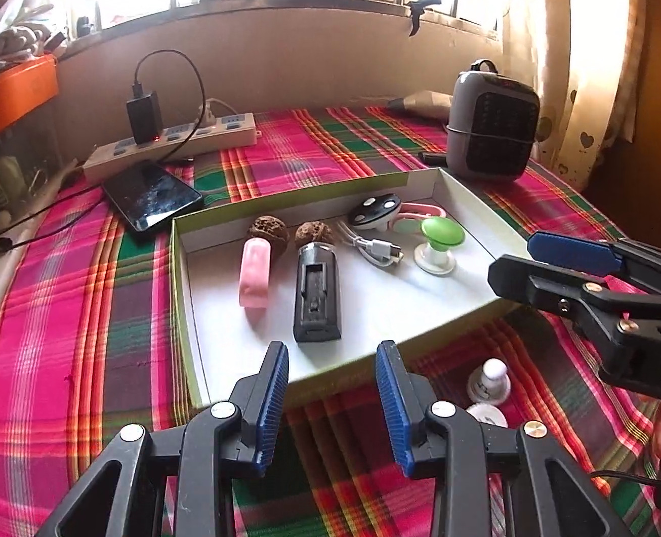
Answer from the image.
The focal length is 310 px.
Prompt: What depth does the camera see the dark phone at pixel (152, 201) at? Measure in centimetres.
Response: The camera is 26.9 centimetres from the dark phone at pixel (152, 201).

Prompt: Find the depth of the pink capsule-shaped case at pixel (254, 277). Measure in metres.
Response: The pink capsule-shaped case at pixel (254, 277) sits about 0.184 metres away.

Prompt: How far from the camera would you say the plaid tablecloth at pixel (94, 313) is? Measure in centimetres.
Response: The depth is 18.5 centimetres.

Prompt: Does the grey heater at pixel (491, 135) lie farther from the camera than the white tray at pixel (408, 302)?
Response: yes

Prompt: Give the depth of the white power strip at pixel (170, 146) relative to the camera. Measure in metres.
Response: Estimated at 0.344 metres.

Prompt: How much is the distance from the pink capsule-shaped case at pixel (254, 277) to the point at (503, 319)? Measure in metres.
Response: They're about 0.172 metres apart.

